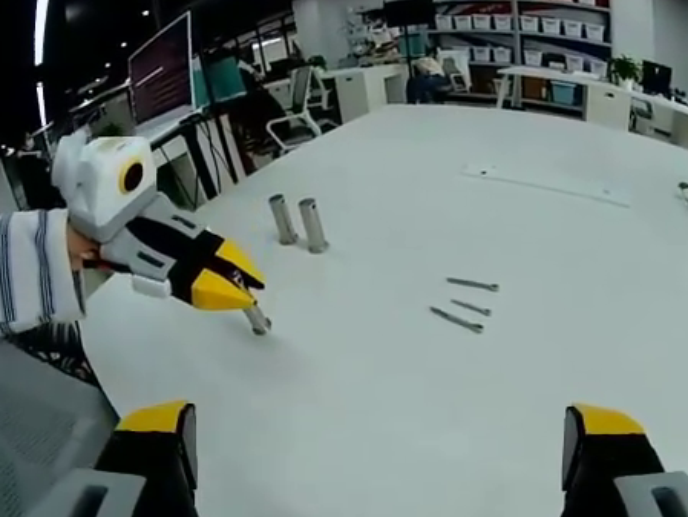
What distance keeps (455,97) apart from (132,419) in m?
4.70

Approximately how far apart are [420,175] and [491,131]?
0.34m

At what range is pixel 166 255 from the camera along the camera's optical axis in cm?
22.5

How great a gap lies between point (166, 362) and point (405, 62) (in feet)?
13.82

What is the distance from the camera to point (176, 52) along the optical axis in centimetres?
54.8

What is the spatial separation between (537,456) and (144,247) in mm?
316

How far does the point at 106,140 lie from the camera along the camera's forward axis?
186mm

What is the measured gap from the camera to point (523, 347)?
0.23 meters

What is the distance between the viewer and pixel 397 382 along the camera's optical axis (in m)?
0.23

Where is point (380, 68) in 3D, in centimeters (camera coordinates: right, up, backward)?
(38.1, 213.1, -317.9)

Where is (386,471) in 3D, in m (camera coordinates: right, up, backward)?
(0.026, -0.138, -0.177)

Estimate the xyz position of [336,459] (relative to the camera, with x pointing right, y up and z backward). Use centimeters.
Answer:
(-0.7, -13.6, -19.0)

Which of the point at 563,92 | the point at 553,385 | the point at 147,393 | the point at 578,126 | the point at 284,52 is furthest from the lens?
the point at 284,52

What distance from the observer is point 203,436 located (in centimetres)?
21.7

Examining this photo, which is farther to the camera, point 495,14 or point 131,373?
point 495,14

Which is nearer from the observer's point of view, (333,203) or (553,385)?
(553,385)

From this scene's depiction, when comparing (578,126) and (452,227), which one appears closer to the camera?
(452,227)

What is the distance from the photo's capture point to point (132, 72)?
0.67 meters

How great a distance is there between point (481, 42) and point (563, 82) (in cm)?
137.0

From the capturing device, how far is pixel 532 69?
246.4cm

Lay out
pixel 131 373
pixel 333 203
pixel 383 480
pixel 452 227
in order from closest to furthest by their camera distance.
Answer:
pixel 383 480, pixel 131 373, pixel 452 227, pixel 333 203

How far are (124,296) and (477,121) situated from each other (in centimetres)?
89.4

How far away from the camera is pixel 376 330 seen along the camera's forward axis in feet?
0.91
